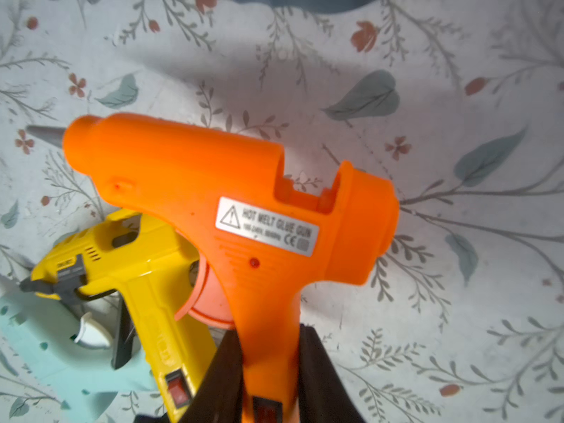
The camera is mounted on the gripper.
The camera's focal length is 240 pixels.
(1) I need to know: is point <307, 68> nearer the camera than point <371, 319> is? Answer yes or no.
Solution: yes
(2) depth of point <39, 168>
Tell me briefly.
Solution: Close to 14.5cm.
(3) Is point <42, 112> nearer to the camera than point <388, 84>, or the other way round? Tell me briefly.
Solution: Looks like point <388, 84>.
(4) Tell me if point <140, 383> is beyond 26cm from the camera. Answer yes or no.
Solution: no
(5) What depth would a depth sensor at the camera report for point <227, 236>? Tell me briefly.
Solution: Depth: 6.1cm.
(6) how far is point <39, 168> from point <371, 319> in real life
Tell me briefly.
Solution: That's roughly 22.7cm.
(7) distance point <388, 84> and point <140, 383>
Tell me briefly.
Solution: 20.7cm or so.
